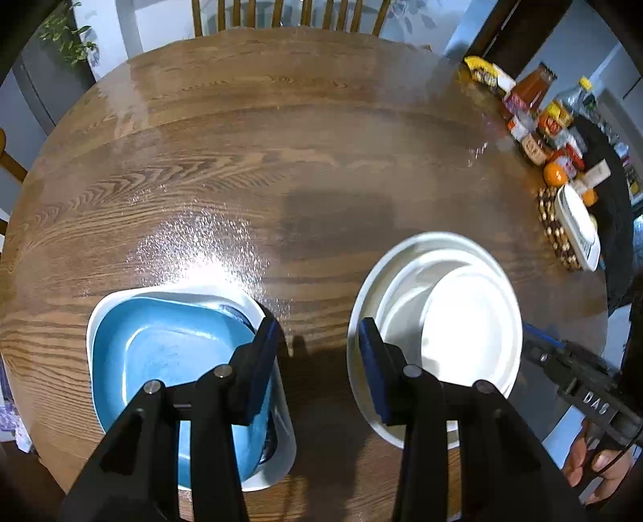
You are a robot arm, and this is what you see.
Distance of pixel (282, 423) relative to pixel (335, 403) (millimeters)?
45 millimeters
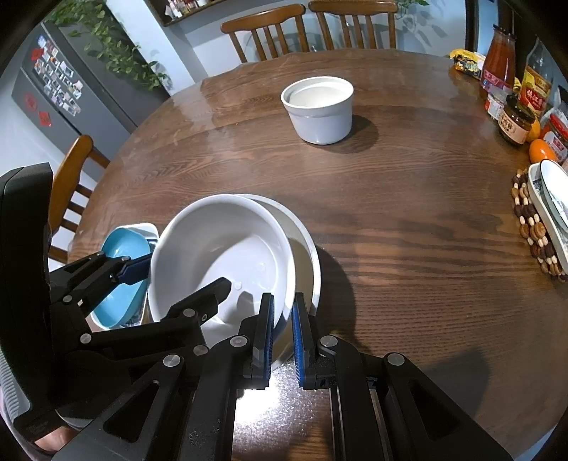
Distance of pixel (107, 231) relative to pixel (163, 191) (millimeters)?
158 millimeters
